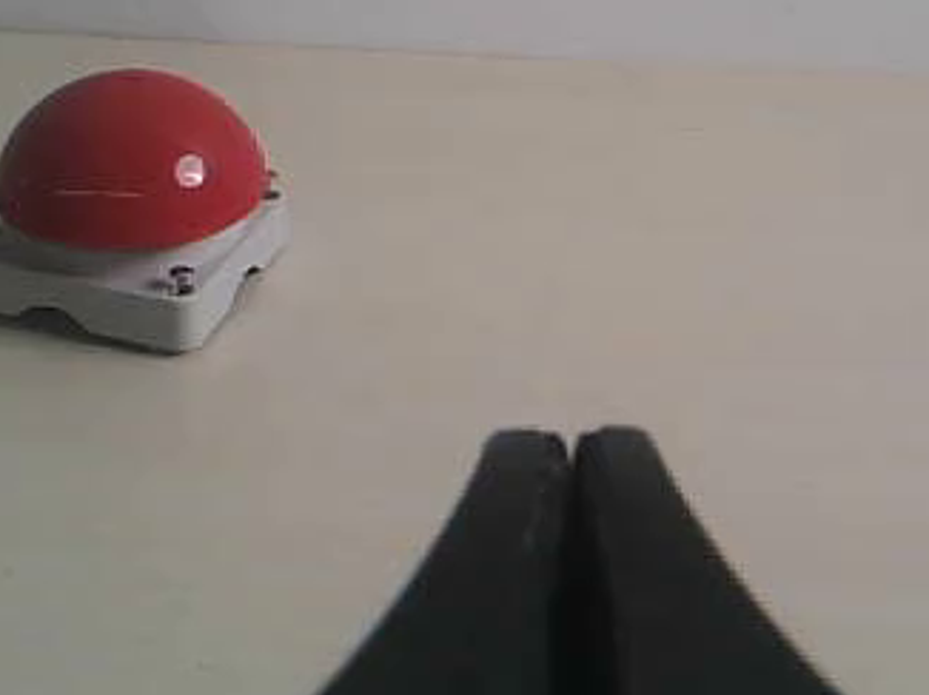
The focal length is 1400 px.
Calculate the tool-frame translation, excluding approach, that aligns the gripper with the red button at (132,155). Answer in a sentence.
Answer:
It's 13.7 cm to the left and 9.0 cm down.
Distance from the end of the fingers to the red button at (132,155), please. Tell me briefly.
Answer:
Something like 36.7 cm.
